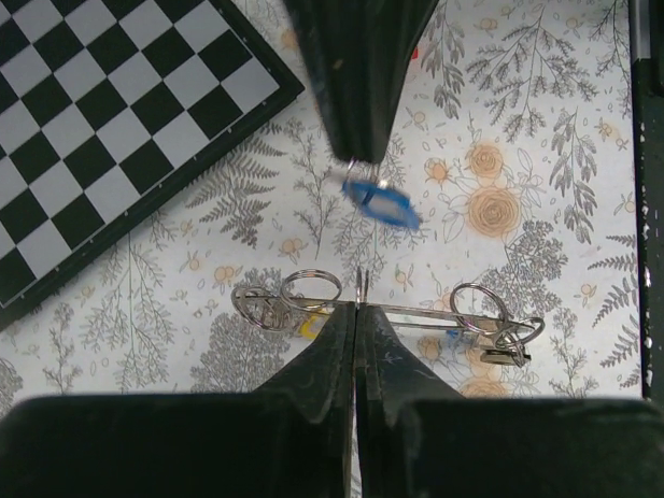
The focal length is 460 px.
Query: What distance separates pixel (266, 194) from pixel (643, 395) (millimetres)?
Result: roughly 327 mm
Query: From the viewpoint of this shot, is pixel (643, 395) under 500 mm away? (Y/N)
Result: Y
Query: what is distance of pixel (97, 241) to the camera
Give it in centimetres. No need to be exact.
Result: roughly 38 cm
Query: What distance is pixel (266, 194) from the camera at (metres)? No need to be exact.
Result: roughly 0.39 m
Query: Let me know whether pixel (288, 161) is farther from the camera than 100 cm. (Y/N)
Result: N
